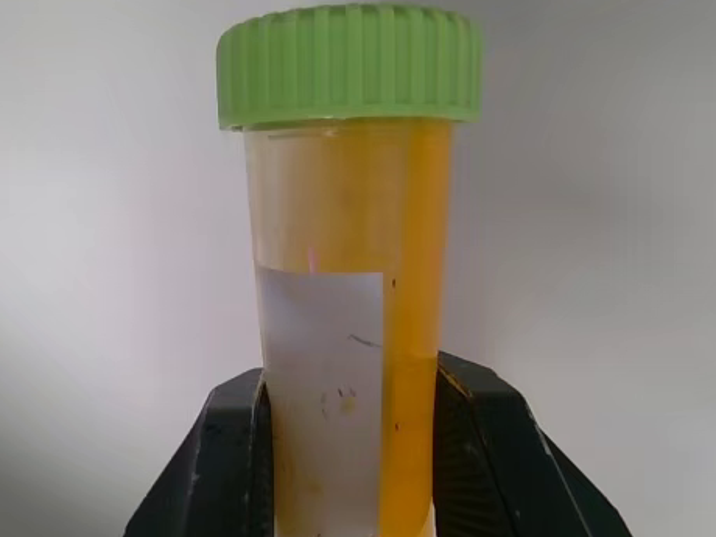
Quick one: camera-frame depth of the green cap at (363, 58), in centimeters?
6.3 cm
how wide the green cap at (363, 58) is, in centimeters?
1.1 cm
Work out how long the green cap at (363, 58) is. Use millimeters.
31 mm
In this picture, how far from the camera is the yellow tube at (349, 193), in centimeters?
6.9 cm
